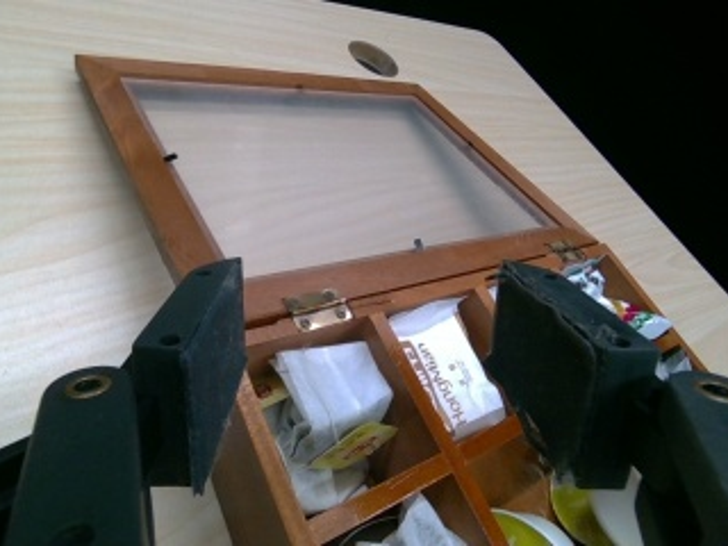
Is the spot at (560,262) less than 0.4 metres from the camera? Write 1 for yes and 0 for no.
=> 1
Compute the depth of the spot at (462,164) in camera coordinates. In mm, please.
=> 400 millimetres.
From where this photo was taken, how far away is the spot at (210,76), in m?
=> 0.299 metres.
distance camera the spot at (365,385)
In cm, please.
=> 18.0 centimetres.
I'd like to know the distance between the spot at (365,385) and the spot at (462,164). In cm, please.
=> 26.6 centimetres.
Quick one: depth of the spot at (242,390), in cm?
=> 15.0 centimetres.
